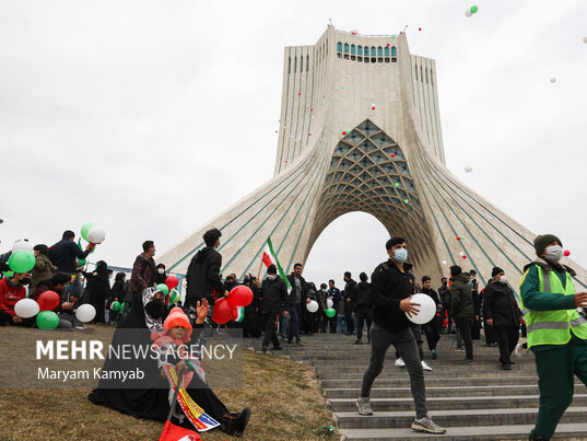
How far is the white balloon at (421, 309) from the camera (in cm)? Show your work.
Opposite edges: (420, 293), (420, 325)
Real span ~ 21.7 cm
Apparent span = 325 - 293 = 32 px
Focal length ~ 440 px
Distance from the camera = focal length * real span / apparent span = 440 * 21.7 / 32 = 298.4 cm
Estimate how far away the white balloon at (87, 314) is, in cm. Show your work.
Opposite edges: (75, 313), (96, 313)
Real span ~ 22.6 cm
Apparent span = 96 - 75 = 21 px
Distance from the camera = focal length * real span / apparent span = 440 * 22.6 / 21 = 473.5 cm
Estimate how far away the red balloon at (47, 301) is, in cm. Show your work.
Opposite edges: (36, 300), (60, 300)
Real span ~ 23.0 cm
Apparent span = 60 - 36 = 24 px
Distance from the camera = focal length * real span / apparent span = 440 * 23.0 / 24 = 421.7 cm
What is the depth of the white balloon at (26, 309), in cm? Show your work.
Opposite edges: (13, 308), (39, 308)
Real span ~ 23.7 cm
Apparent span = 39 - 13 = 26 px
Distance from the camera = focal length * real span / apparent span = 440 * 23.7 / 26 = 401.1 cm
